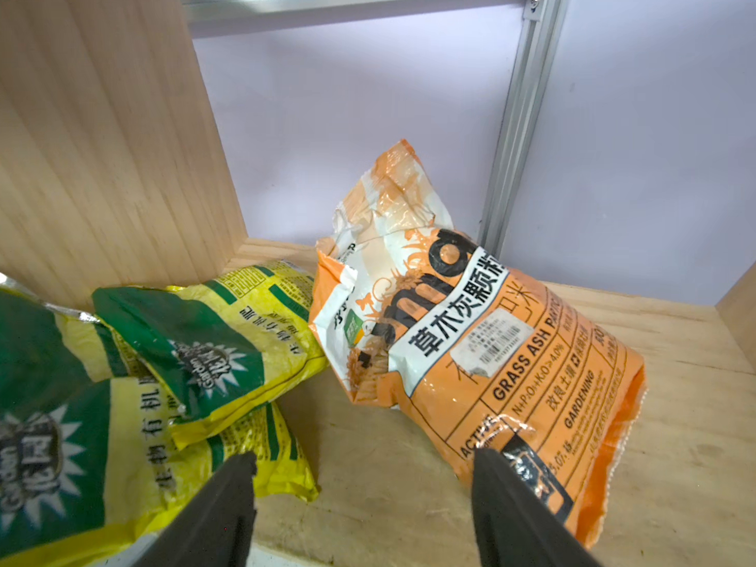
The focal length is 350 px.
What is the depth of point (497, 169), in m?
0.515
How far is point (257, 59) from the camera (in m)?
0.331
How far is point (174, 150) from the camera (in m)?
0.223
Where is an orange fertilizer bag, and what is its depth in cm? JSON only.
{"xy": [486, 355], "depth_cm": 16.0}
